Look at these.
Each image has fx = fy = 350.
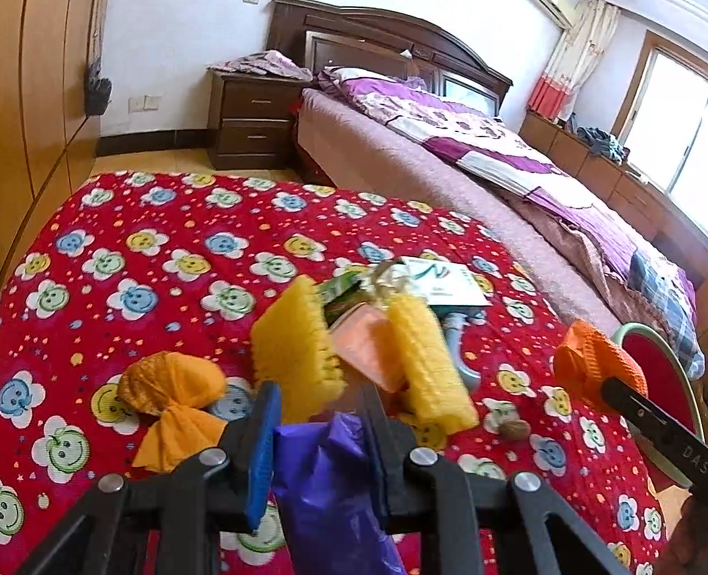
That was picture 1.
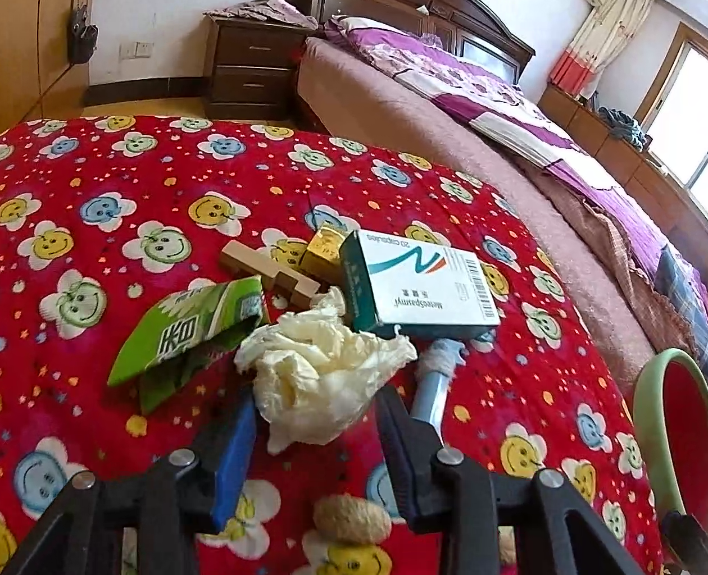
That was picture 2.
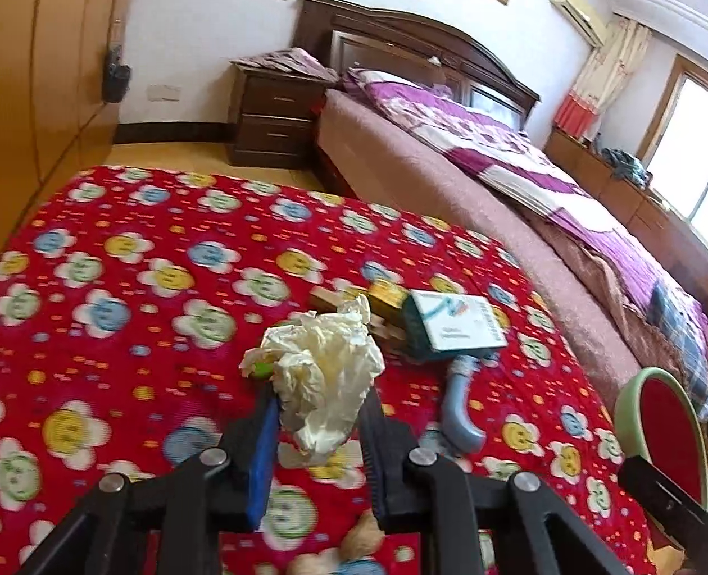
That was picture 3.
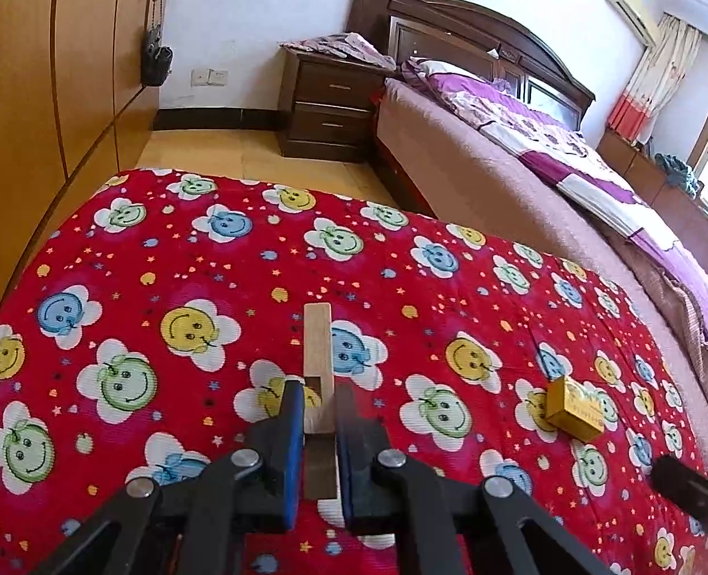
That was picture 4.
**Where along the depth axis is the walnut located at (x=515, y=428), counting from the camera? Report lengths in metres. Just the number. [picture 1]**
0.213

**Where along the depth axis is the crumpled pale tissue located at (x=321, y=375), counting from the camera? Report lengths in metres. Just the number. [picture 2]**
0.111

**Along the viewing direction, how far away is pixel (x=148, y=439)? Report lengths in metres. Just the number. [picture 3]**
0.142

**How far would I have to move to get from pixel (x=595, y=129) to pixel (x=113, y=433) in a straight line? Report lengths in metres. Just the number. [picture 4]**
3.545

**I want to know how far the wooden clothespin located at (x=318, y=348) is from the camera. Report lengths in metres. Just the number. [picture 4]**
0.128

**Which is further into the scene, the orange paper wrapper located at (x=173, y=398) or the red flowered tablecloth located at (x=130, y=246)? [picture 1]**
red flowered tablecloth

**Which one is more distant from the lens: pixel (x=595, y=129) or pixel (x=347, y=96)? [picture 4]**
pixel (x=595, y=129)

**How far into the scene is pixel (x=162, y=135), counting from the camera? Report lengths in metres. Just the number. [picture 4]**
1.435

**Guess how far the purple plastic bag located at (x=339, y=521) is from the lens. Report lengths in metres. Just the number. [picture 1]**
0.077

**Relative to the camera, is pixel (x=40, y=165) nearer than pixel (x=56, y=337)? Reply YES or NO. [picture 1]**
NO

